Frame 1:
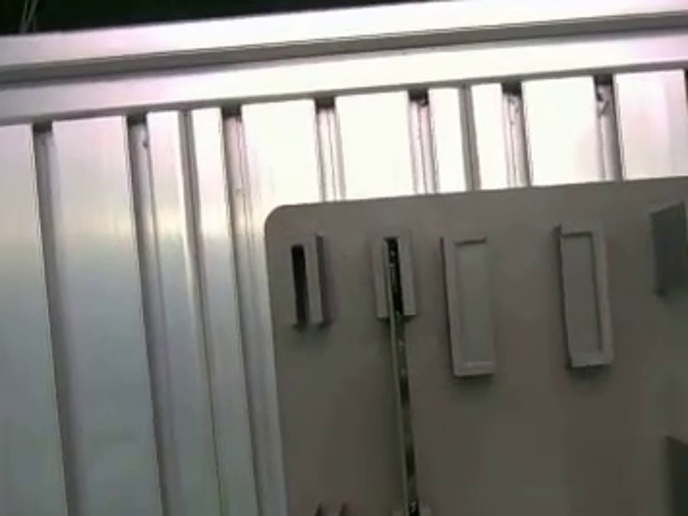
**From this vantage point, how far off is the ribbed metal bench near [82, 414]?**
33.3 centimeters

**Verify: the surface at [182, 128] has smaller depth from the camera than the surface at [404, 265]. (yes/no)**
no

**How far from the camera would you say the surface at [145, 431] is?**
33.0 centimeters

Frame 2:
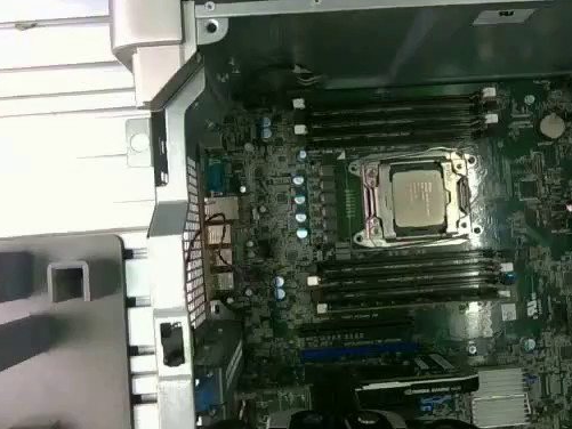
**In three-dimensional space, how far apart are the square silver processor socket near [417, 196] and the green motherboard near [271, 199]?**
11.4 centimeters

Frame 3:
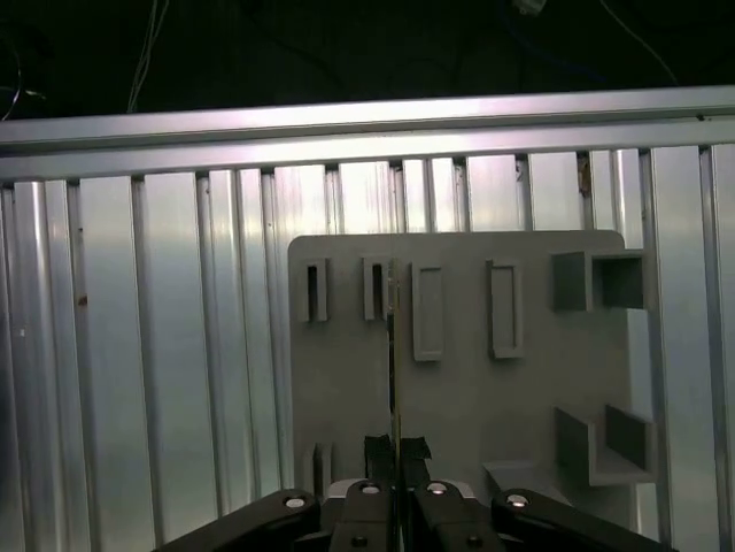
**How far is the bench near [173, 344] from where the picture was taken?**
28.0 centimeters

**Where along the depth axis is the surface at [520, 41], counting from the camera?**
113.8 centimeters

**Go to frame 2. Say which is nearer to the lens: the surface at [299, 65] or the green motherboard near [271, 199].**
the surface at [299, 65]

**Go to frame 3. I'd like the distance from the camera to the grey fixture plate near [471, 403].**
27.6 centimeters

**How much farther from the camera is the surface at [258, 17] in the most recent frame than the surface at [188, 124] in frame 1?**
79.0 centimeters

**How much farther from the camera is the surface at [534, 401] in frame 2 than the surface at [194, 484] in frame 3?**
6.8 centimeters

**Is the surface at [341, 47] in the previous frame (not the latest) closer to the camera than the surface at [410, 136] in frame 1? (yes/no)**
yes

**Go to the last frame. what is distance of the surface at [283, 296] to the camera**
28.2 centimeters

